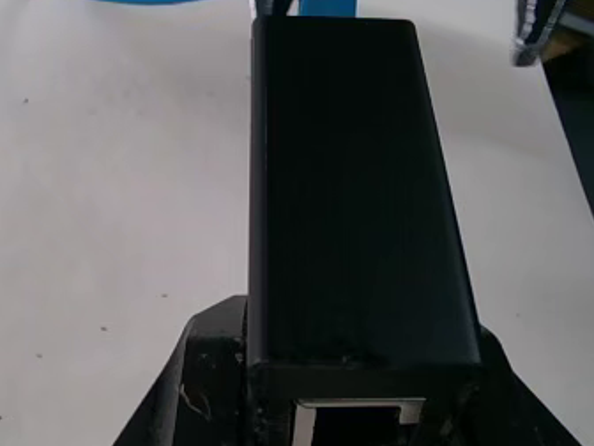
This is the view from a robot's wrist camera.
1. Say whether the surface at x=582, y=245 sits closer to the lens than the surface at x=458, y=268 does.
No.
2. Find the real distance, not the image one, between the surface at x=582, y=245 and the box at x=356, y=184. [centimeters]
21.4
3. distance from camera to the box at x=356, y=184, in centimeters?
7.3
4. Judging by depth only, is the surface at x=327, y=128 nearer to the viewer than the surface at x=126, y=96?
Yes.
5. Does the surface at x=133, y=261 lie farther from the camera than the surface at x=269, y=69?
Yes.
